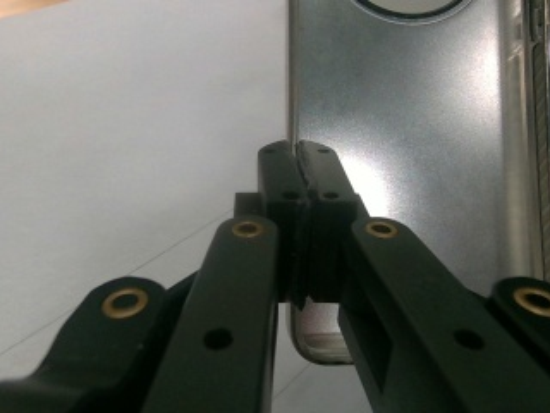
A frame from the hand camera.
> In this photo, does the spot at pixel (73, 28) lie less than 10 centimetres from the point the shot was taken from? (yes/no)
No.
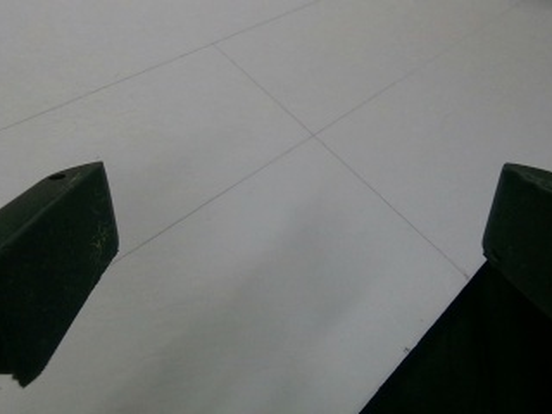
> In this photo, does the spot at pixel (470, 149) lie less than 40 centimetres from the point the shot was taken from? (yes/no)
Yes.
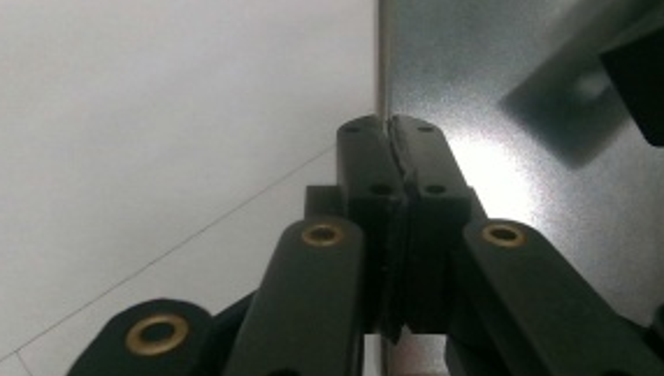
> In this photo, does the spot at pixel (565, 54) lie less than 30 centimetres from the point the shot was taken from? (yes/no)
Yes.
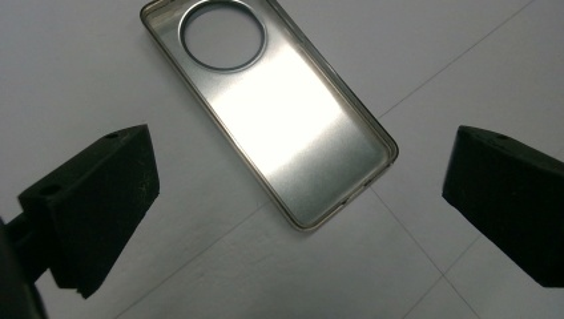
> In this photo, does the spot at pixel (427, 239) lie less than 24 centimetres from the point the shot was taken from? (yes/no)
Yes.
